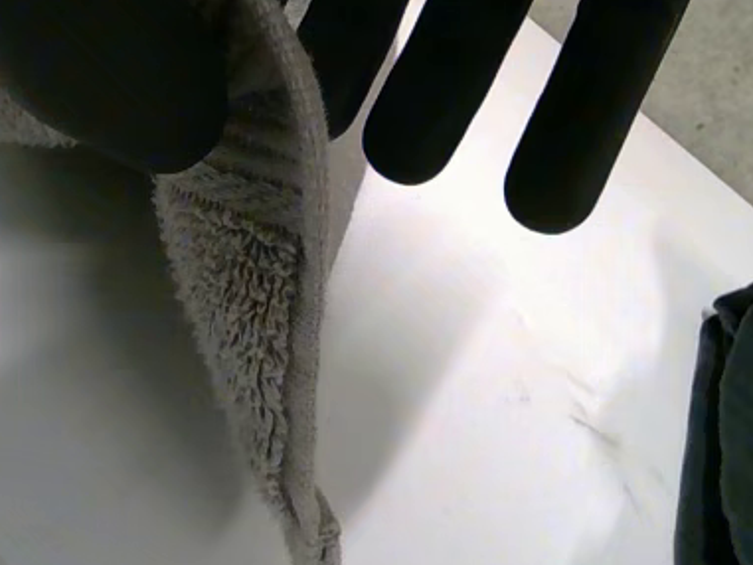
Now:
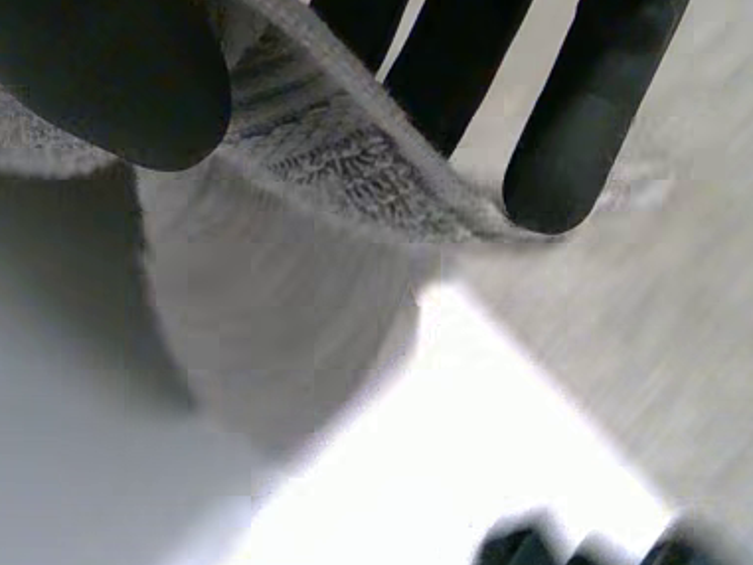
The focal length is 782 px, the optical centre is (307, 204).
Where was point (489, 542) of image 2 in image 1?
[719, 305]
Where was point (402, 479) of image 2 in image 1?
[618, 247]
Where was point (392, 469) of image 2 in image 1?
[606, 237]
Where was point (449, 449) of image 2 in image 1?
[664, 235]
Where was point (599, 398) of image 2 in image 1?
out of view
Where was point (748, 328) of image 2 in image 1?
out of view
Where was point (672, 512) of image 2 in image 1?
out of view
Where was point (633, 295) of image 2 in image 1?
out of view
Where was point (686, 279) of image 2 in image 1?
out of view
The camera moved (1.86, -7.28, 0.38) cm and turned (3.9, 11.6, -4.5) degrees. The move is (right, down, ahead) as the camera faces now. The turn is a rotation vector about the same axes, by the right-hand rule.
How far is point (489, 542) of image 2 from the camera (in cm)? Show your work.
Same point in image 1: (719, 305)
Lens distortion: small
Without the rotation = (719, 305) rotated by (-3.9, -11.6, 4.5) degrees = (527, 374)
Shift in y = 374 − 542 = -168 px
Pixels from centre = 374 − 204 = 170 px
Depth = (focal length × move down − pixels from centre × move ahead) / shift = (782 × (-7.28) − 170 × 0.38) / (-168) = (-5692.96 − 64.6) / (-168) = -5757.56 / (-168) = 34.3 cm
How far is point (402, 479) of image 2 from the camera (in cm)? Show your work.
Same point in image 1: (618, 247)
Lens distortion: small
Without the rotation = (618, 247) rotated by (-3.9, -11.6, 4.5) degrees = (442, 314)
Shift in y = 314 − 479 = -165 px
Pixels from centre = 314 − 204 = 110 px
Depth = (focal length × move down − pixels from centre × move ahead) / shift = (782 × (-7.28) − 110 × 0.38) / (-165) = (-5692.96 − 41.8) / (-165) = -5734.76 / (-165) = 34.8 cm
